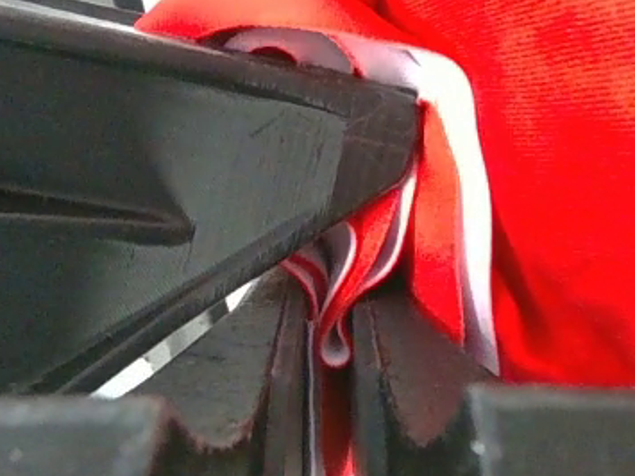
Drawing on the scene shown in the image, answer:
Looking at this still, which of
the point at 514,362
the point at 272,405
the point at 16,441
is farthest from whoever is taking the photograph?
the point at 514,362

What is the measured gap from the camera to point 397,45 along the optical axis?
101 millimetres

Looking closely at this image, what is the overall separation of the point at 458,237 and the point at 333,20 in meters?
0.03

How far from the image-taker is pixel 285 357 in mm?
96

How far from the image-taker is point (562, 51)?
8.7cm

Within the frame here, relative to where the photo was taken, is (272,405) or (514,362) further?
(514,362)

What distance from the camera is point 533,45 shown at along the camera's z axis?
0.293 feet

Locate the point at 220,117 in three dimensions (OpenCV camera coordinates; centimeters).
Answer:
(-1.2, -1.5, 9.5)

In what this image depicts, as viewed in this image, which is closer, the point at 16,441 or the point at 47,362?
the point at 16,441

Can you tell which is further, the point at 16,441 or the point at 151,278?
the point at 151,278

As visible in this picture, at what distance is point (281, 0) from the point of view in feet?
0.34

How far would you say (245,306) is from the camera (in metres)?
0.11

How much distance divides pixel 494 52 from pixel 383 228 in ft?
0.10

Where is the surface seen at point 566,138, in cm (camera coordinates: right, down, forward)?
(3.0, -1.2, 9.0)

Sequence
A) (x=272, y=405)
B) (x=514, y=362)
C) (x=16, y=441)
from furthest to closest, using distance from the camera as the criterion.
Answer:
1. (x=514, y=362)
2. (x=272, y=405)
3. (x=16, y=441)

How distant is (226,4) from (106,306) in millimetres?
43

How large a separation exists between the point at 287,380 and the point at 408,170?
0.113 feet

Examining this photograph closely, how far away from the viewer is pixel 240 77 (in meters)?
0.09

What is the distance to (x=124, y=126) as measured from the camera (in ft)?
0.30

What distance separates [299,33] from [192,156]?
0.93 inches

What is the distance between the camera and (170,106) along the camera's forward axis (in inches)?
3.63

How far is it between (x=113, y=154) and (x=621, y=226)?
0.198 feet

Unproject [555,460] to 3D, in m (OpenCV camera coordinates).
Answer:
(0.010, 0.009, 0.033)
